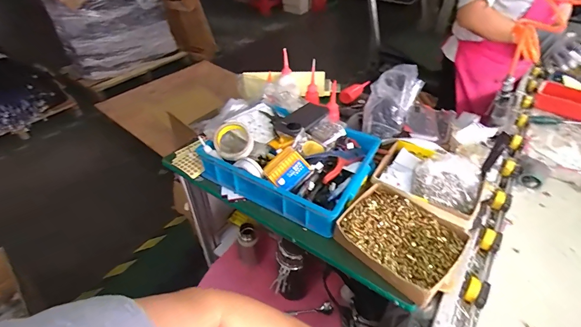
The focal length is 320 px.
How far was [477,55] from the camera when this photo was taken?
1.148m

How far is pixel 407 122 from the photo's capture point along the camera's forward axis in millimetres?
840

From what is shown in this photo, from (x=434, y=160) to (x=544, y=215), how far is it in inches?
15.38

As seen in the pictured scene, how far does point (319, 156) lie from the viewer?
2.395 ft

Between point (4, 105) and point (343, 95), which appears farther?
point (4, 105)

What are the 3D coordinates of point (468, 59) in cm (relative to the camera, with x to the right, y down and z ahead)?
(66.4, -38.8, 117.6)

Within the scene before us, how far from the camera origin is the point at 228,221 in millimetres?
1148

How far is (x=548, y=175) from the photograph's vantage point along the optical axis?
2.975ft

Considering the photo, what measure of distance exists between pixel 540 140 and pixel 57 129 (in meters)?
2.841

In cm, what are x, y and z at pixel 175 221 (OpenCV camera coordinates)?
(-61.0, 30.7, 168.2)

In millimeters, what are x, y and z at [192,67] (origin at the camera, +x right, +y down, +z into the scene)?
(-850, -825, 2725)

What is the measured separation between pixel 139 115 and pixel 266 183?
169.2 centimetres

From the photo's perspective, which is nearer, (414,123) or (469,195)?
(469,195)

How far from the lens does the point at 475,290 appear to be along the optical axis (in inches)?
23.95

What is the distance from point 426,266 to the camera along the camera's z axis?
0.581 m

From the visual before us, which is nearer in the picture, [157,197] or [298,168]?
[298,168]

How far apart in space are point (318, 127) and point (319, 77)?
28.3 centimetres

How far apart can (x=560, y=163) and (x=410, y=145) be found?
0.543 meters

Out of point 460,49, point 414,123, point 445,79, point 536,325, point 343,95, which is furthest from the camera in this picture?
point 445,79

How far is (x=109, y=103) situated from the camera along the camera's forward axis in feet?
8.003

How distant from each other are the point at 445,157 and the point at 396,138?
151 millimetres

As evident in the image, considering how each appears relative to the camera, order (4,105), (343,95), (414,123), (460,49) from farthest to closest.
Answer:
(4,105)
(460,49)
(343,95)
(414,123)

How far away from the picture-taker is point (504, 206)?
2.569ft
